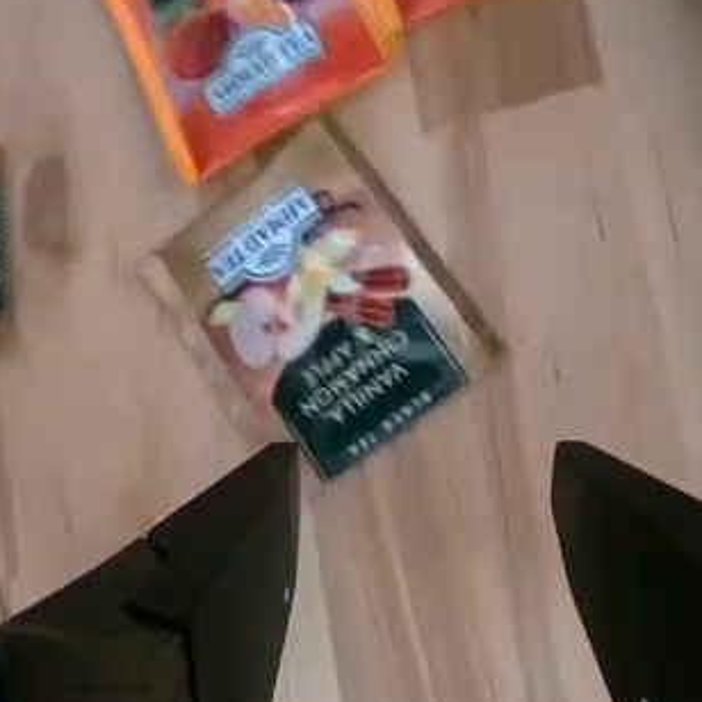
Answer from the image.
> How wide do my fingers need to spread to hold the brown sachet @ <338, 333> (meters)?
About 0.064 meters
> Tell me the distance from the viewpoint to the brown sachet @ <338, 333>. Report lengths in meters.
About 0.180 meters
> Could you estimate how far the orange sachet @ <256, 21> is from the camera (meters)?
About 0.190 meters
